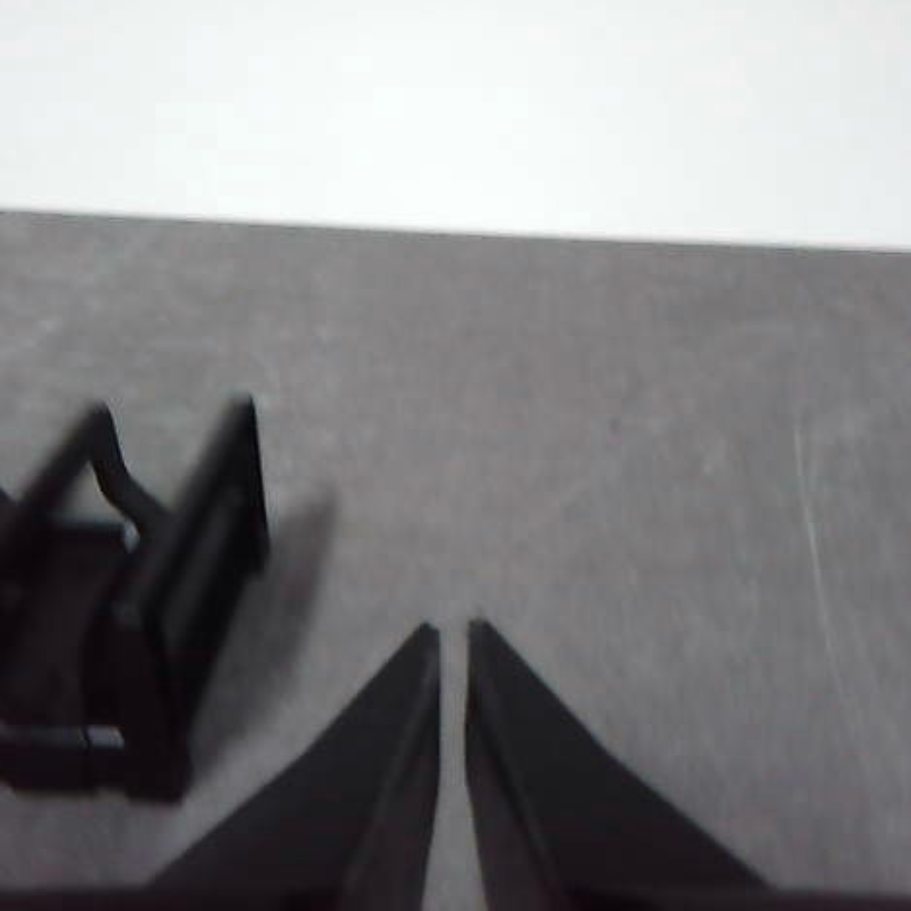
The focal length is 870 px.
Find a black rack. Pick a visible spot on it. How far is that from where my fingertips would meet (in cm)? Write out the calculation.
Where the fingertips would meet: pixel (457, 652), depth ~ 12.3 cm
Black rack: pixel (10, 640), depth ~ 25.5 cm
Ahead = object depth - fingertip depth = 25.5 - 12.3 = 13.2 cm
Right of the fingertips ~ -12.8 cm
Down from the fingertips ~ 2.8 cm
Straight-line distance = sqrt(ahead**2 + right**2 + down**2) = sqrt(13.2**2 + (-12.8)**2 + 2.8**2) = 18.6 cm
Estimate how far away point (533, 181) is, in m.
0.691
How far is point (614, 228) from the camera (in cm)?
70.8
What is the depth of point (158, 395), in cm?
47.2
